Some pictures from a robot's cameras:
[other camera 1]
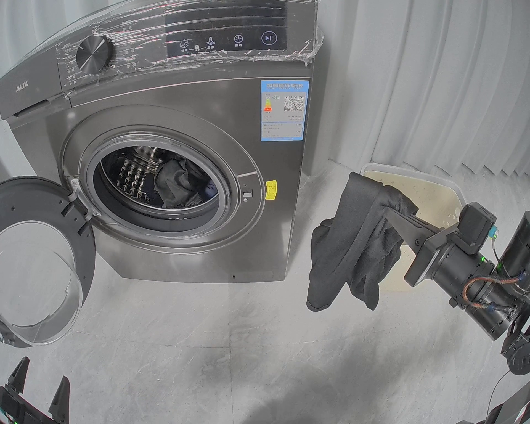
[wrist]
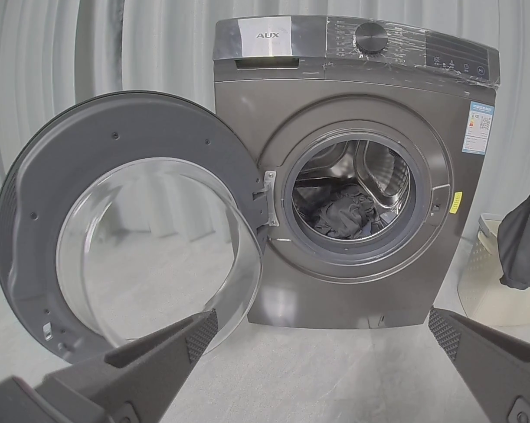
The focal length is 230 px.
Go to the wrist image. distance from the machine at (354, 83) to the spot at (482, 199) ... 110.0 cm
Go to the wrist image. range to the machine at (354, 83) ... 34.9 cm
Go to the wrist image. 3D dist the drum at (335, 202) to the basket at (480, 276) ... 57.9 cm
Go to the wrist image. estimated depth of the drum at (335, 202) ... 64.4 cm
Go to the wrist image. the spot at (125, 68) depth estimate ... 85.7 cm
